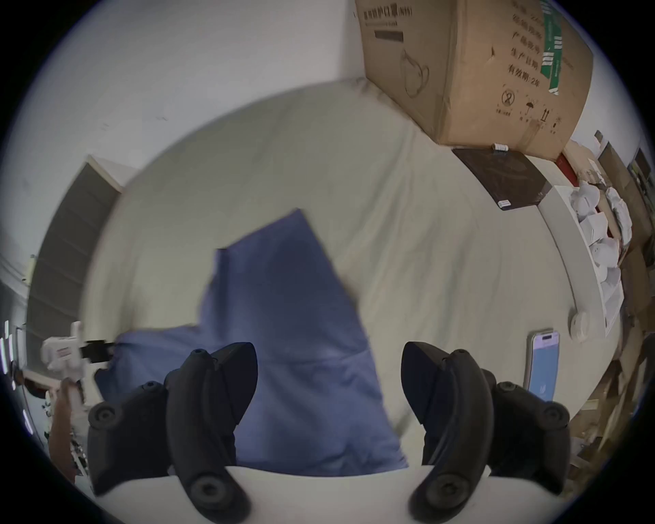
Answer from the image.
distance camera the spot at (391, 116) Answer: about 361 mm
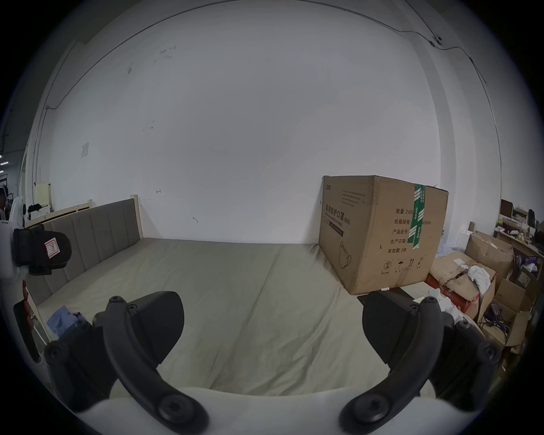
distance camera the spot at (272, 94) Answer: about 926 mm
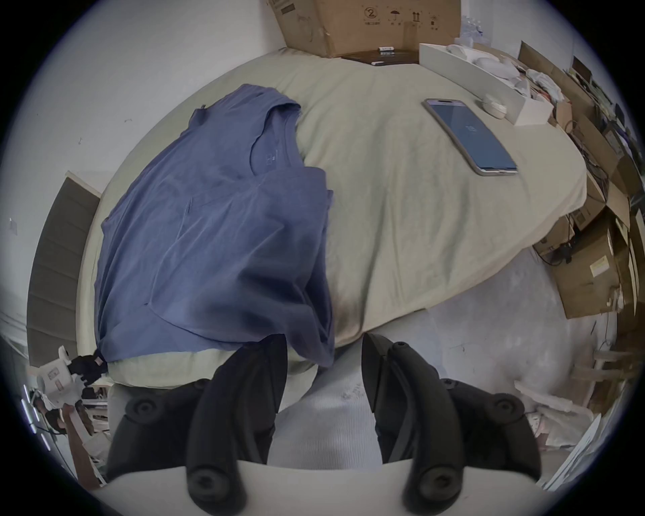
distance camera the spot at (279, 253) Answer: about 152 mm
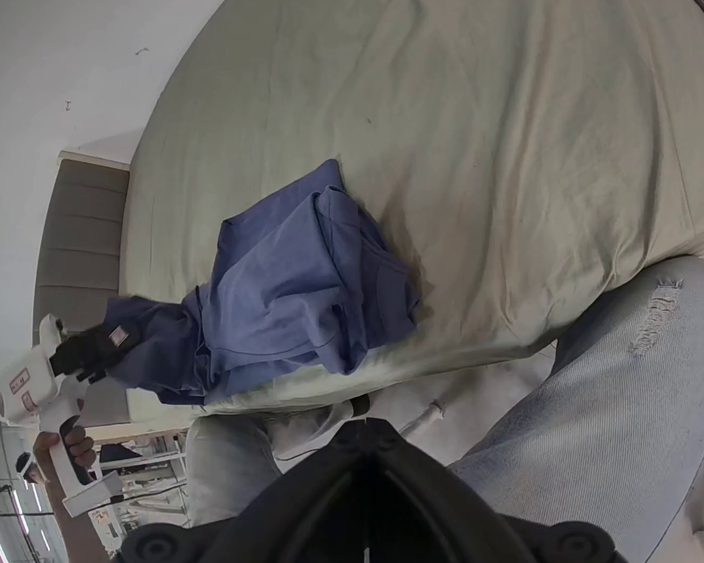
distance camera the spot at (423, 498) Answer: about 60 mm
